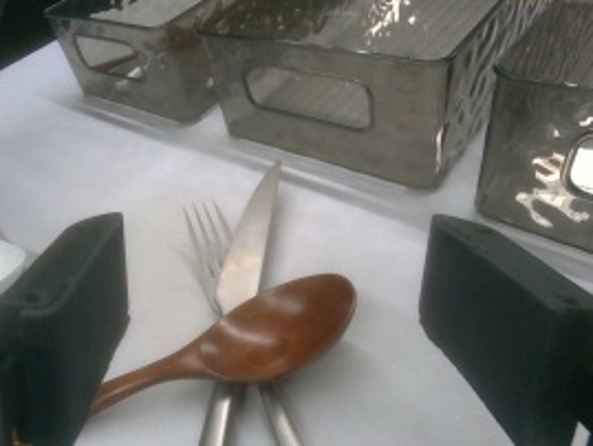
Depth reading at pixel x=217, y=413?
A. 18.4 cm
B. 2.3 cm
C. 4.6 cm
D. 9.2 cm

A.

Depth estimate for pixel x=402, y=5, please.
A. 44.1 cm
B. 91.7 cm
C. 21.2 cm
D. 190.9 cm

A.

What's the distance to pixel x=364, y=45 from the camera position?
A. 79.2 cm
B. 19.8 cm
C. 158.2 cm
D. 39.6 cm

D.

Is pixel x=31, y=425 more remote from the camera than pixel x=162, y=190?
A. No
B. Yes

A.

Looking at this photo, what's the depth of pixel x=148, y=14?
A. 412.0 cm
B. 45.5 cm
C. 197.6 cm
D. 94.8 cm

B.

